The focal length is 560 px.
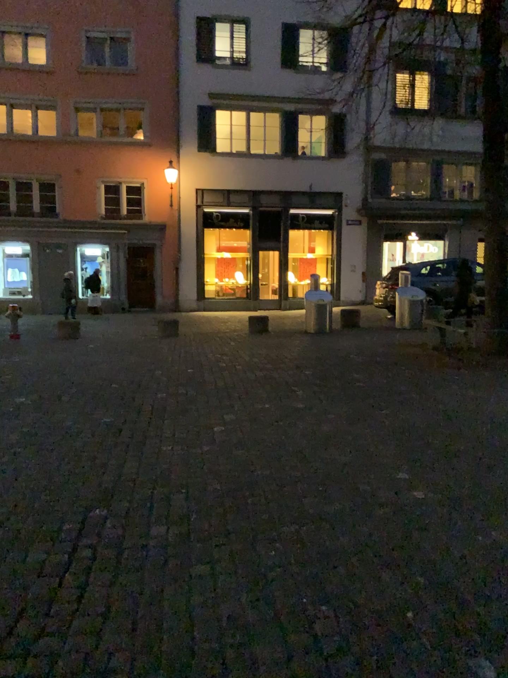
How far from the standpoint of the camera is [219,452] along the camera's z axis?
385 centimetres

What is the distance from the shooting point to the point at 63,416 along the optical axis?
15.5 ft

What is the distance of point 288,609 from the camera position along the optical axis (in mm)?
2094

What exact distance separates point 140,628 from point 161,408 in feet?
9.95

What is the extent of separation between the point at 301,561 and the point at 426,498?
99 cm

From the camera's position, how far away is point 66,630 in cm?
198

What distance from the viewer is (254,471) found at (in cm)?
349

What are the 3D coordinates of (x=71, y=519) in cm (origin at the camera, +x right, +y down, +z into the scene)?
(-92, 95, 285)

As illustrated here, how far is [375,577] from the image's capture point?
90.4 inches

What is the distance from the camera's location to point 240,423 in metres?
4.53

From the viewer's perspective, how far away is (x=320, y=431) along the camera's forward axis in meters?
4.31

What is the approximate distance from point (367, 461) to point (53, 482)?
197cm

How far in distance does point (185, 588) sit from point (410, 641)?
2.85 ft

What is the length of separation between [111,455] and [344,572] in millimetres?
1987

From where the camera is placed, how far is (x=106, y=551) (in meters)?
2.54

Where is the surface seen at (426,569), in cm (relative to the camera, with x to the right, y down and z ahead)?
(73, 100, 235)

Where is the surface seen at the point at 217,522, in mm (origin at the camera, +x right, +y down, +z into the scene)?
(-180, 952, 2807)
